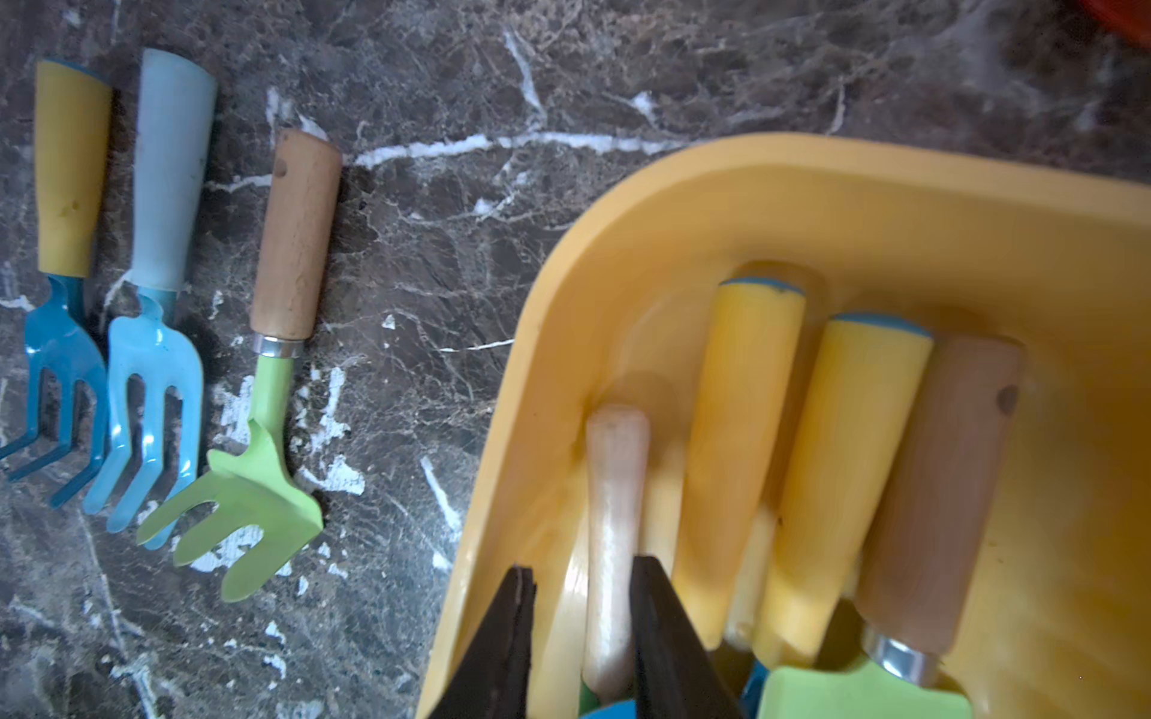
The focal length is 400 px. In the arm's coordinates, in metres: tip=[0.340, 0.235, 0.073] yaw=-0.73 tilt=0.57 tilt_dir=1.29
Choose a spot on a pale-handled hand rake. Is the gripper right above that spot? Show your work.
Pale-handled hand rake: pixel (615, 486)
Spot straight below the gripper: (619, 531)
Error right in the image ≈ -0.001 m
Error up in the image ≈ 0.014 m
Image right, in the arm's axes = (cos(yaw), sin(yaw)) = (cos(-0.73), sin(-0.73)) = (0.745, -0.667)
Image up, in the arm's axes = (-sin(yaw), cos(yaw)) = (0.667, 0.745)
Move = error right × image right + error up × image up = -0.001 × (0.745, -0.667) + 0.014 × (0.667, 0.745) = (0.009, 0.011) m
Goal = tip + move = (0.340, 0.235) + (0.009, 0.011) = (0.349, 0.246) m
Distance to move = √(0.009² + 0.011²) = 0.014 m
Lined up (within 0.02 m)? 0.014 < 0.02, so yes
